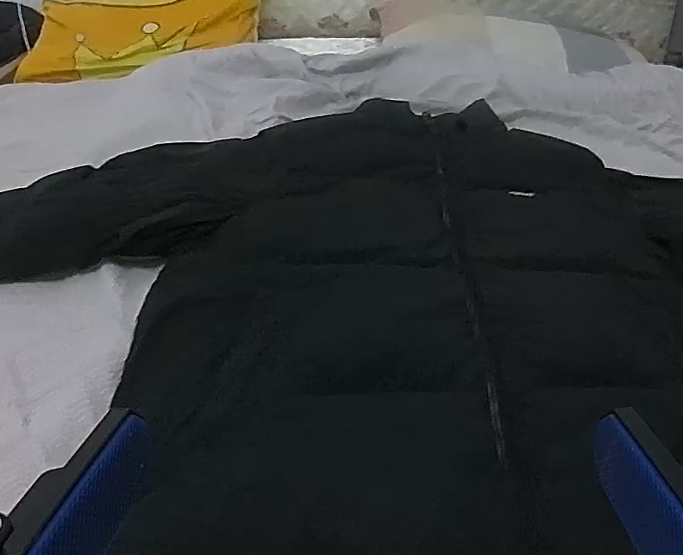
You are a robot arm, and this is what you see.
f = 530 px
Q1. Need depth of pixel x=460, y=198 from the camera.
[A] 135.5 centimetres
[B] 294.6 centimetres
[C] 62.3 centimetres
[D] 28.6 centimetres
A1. C

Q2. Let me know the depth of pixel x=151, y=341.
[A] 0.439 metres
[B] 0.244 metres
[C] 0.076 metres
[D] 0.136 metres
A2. A

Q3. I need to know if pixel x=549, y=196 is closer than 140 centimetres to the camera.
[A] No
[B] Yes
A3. B

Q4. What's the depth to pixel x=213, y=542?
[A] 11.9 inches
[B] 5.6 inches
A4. A

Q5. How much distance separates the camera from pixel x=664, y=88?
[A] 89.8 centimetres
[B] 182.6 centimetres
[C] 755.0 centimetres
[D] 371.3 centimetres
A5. A

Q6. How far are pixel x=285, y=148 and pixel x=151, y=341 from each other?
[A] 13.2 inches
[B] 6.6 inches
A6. A

